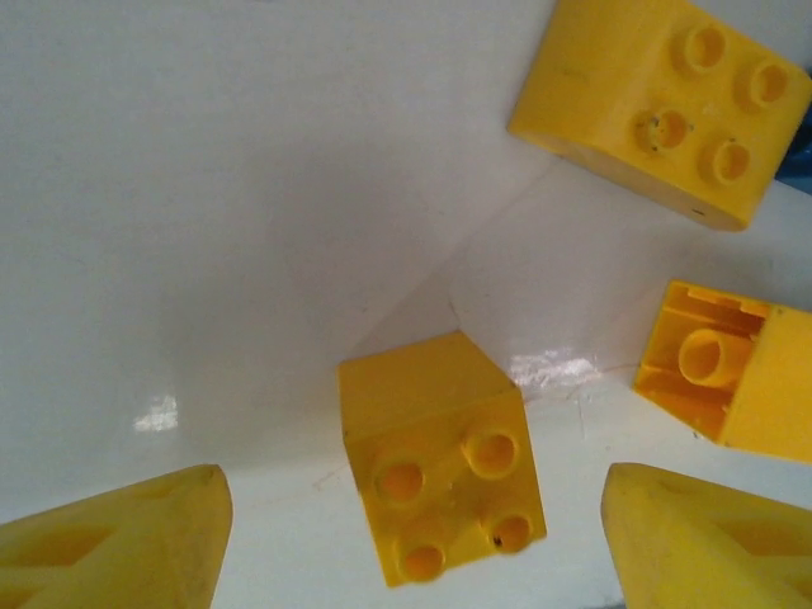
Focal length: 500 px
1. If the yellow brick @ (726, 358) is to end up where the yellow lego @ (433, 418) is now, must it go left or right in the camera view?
left
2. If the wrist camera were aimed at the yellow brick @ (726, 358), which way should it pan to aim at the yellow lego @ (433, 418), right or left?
left
